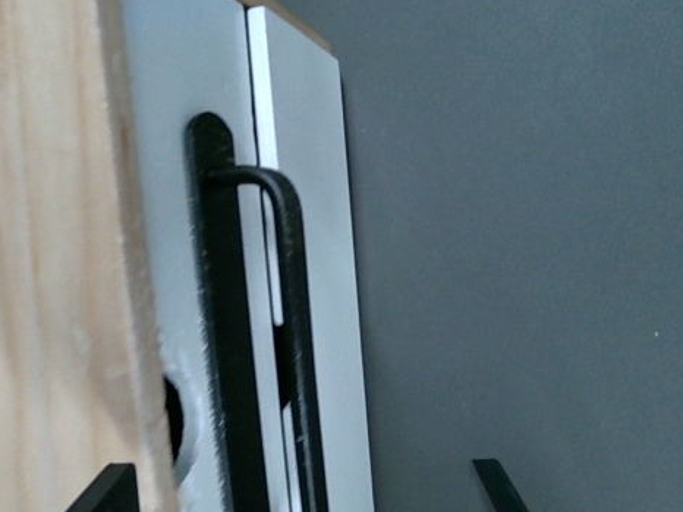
Question: Which is more close to camera, pixel (348, 189) or pixel (154, 330)?
Answer: Pixel (154, 330)

Question: Estimate depth: pixel (85, 107).
Answer: 16.7 cm

Question: Depth reading at pixel (170, 159)?
Answer: 19.3 cm

Question: From the camera's point of view, which is nearer: pixel (340, 323) or pixel (147, 496)?
Answer: Pixel (147, 496)

Question: Guess how far pixel (166, 307) is from the lens.
Answer: 18.6 cm

